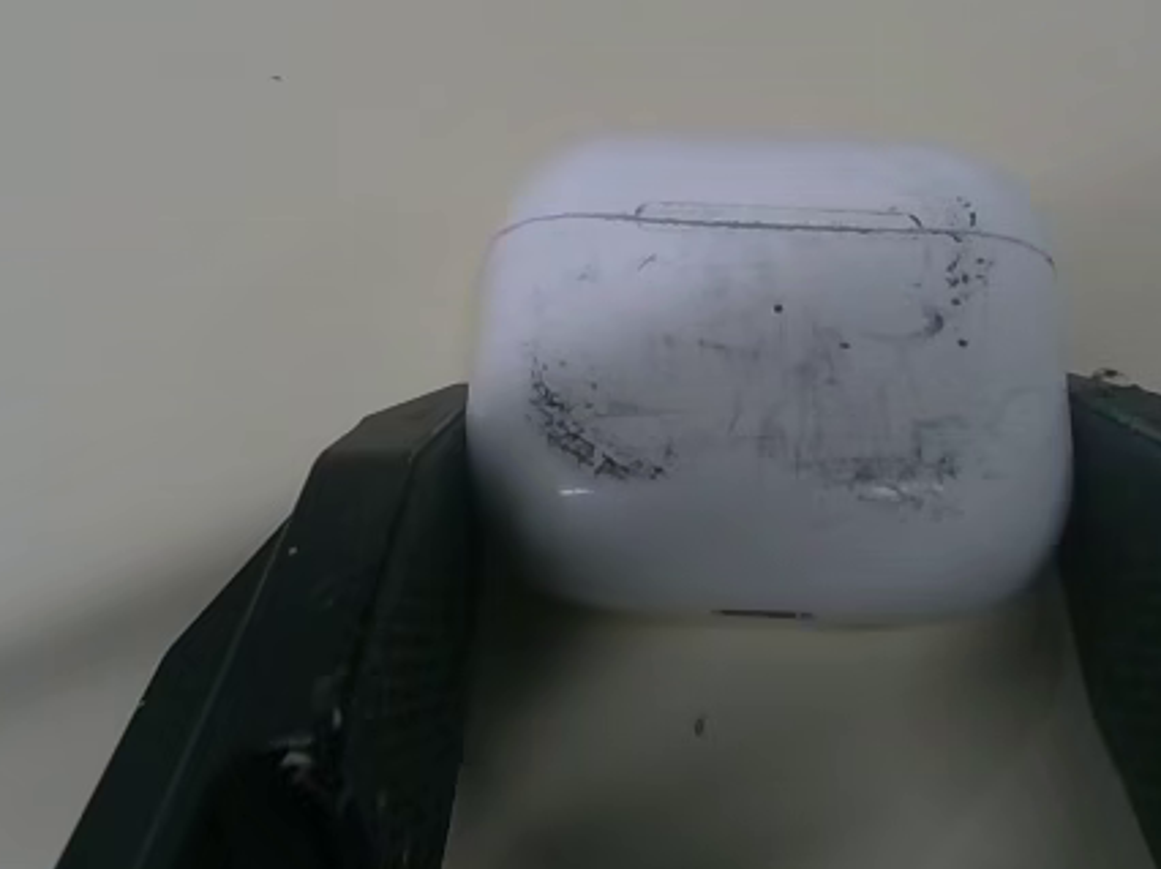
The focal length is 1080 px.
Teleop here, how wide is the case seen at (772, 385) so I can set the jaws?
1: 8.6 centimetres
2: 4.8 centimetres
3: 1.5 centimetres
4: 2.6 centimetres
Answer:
2
